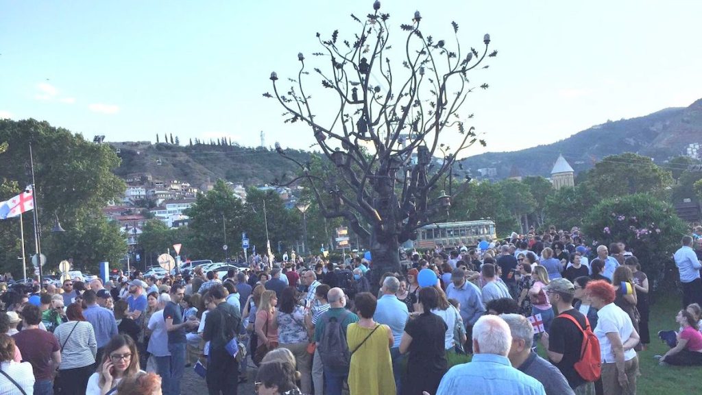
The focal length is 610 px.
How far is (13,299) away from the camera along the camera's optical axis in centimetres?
1080

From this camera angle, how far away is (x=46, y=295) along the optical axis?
8.27 meters

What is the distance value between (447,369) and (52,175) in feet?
157

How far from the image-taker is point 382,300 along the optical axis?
6.84 meters

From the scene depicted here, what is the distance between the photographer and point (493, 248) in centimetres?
1844

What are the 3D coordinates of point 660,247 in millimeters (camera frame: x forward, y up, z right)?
(14227, -1160, 7227)

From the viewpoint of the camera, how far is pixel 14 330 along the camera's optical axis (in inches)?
269

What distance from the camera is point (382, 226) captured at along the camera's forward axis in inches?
476

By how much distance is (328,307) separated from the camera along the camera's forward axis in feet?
23.5

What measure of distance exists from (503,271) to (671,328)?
3.30 m

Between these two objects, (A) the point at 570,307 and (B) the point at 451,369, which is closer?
(B) the point at 451,369

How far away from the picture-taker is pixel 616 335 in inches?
213

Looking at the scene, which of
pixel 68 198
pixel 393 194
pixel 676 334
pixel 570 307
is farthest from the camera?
pixel 68 198

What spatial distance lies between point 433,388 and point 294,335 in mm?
2287

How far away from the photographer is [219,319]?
7410 mm

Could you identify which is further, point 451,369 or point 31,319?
point 31,319

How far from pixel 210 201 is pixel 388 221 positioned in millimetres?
53364

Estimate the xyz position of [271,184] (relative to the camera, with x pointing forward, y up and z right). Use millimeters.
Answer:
(13070, 287, -1698)

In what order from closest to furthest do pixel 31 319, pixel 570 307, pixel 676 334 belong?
pixel 570 307 → pixel 31 319 → pixel 676 334

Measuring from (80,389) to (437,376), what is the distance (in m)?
4.11

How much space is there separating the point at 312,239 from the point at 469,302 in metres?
58.4

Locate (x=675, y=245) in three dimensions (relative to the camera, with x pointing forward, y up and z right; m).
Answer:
(14.29, -1.13, 7.61)

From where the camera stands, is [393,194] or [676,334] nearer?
[676,334]
